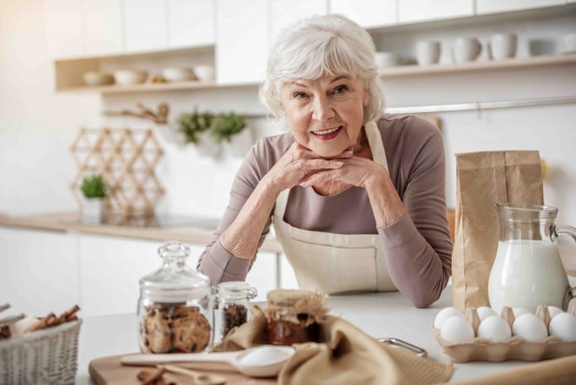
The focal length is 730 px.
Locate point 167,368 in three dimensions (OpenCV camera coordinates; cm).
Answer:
(-17, 25, 102)

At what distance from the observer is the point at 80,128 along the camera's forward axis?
4.47m

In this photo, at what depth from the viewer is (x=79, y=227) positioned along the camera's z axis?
382 cm

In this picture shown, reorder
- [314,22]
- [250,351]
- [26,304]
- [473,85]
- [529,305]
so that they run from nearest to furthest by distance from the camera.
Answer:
[250,351] → [529,305] → [314,22] → [473,85] → [26,304]

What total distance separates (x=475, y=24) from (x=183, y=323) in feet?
8.03

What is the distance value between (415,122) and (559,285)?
0.77 metres

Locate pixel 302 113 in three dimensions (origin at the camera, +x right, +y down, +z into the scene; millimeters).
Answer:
(36, -193, 1772)

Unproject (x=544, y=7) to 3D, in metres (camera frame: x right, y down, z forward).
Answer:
(0.97, -0.69, 2.73)

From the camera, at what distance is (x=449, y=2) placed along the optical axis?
114 inches

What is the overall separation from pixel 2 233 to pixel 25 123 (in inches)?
31.0

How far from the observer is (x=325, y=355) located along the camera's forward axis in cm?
101

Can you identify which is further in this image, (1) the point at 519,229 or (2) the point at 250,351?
(1) the point at 519,229

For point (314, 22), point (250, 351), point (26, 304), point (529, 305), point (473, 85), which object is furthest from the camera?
point (26, 304)

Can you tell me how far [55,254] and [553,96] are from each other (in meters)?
2.65

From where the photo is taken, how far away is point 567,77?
116 inches

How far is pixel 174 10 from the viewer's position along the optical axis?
12.3 feet

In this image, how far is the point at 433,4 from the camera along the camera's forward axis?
2932 millimetres

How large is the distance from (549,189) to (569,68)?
1.63 feet

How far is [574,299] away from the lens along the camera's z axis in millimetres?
1421

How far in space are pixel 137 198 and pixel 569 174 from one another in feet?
8.06

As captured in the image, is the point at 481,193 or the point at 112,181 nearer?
the point at 481,193

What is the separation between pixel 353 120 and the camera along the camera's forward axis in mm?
1791

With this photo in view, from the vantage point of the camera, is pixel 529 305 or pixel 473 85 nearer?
pixel 529 305
